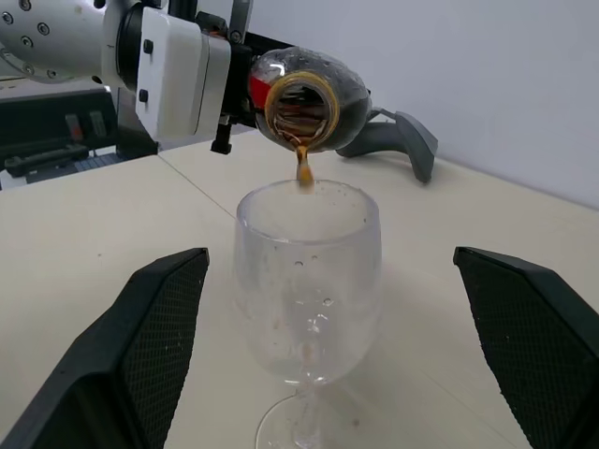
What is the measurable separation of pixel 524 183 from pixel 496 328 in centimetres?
54.3

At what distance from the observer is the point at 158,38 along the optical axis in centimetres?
14.2

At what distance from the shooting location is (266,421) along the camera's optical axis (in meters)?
0.25

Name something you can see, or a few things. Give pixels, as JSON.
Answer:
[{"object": "wine glass", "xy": [308, 291]}, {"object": "drink", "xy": [304, 172]}, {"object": "bottle", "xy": [309, 98]}]

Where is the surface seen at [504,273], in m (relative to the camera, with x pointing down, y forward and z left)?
(0.011, 0.080, -0.045)

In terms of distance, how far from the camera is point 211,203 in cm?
50.4

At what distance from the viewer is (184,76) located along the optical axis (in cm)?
14.8

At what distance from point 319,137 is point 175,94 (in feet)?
0.21

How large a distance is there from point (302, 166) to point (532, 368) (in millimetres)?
135

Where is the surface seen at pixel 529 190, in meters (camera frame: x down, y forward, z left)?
(-0.048, 0.523, -0.334)

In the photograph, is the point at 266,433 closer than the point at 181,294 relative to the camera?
No

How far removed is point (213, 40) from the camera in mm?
151

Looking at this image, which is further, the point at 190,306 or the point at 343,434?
the point at 343,434

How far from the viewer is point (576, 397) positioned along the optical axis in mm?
60

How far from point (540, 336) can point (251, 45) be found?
0.573 feet

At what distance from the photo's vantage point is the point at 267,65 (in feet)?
0.55

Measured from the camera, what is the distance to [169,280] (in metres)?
0.07
